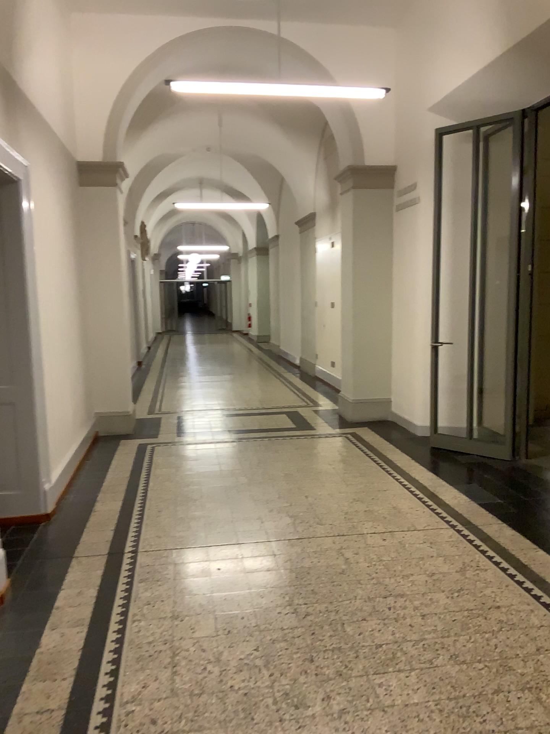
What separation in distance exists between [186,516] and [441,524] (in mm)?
1755

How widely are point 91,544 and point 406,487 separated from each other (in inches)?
95.7

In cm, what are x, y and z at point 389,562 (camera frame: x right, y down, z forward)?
(67, 118, 351)

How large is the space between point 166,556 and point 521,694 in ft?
6.76

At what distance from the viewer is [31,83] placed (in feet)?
14.3

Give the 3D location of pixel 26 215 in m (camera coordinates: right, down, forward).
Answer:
(-1.66, -0.96, 4.05)

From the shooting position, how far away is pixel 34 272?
4246 mm

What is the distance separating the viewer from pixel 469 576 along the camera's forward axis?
331 cm

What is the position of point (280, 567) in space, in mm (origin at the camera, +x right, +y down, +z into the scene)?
(40, 1194, 3467)

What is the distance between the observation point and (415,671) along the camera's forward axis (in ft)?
8.28

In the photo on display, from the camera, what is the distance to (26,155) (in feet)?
13.2

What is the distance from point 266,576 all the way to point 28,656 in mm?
1261

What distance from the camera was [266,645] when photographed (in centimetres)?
271

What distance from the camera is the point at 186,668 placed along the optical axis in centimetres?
256

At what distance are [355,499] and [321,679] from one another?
217 cm

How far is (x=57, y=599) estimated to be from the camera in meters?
3.11

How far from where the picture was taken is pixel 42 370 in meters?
4.88
